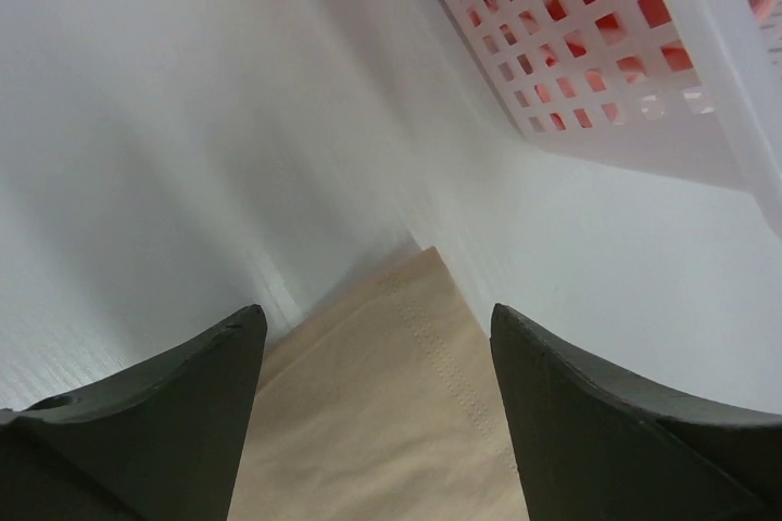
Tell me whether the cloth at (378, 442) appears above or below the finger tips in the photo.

below

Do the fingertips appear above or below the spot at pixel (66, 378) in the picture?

above

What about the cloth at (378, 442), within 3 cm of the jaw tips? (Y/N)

N

